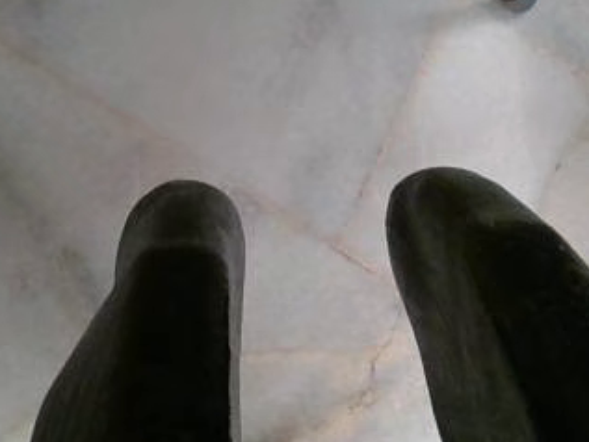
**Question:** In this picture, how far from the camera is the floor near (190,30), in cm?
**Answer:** around 66.1 cm

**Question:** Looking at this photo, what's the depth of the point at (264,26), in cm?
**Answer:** around 66.8 cm

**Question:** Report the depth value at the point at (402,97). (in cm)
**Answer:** around 67.8 cm

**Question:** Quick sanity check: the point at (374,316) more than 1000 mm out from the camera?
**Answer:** no

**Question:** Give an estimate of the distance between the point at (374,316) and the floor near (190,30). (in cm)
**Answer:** around 30.1 cm

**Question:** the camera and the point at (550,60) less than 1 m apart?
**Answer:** yes

